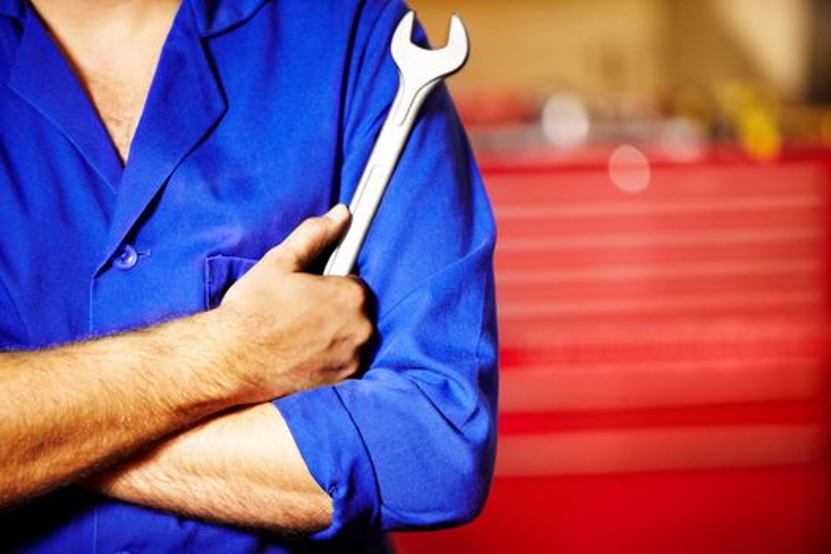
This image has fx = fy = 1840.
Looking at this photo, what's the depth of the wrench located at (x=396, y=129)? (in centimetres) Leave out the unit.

119.9

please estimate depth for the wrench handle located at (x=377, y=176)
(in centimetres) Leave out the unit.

119.8

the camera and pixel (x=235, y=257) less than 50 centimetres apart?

no

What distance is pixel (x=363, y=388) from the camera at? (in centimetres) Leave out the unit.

116.4

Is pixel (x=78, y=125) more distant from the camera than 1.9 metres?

no

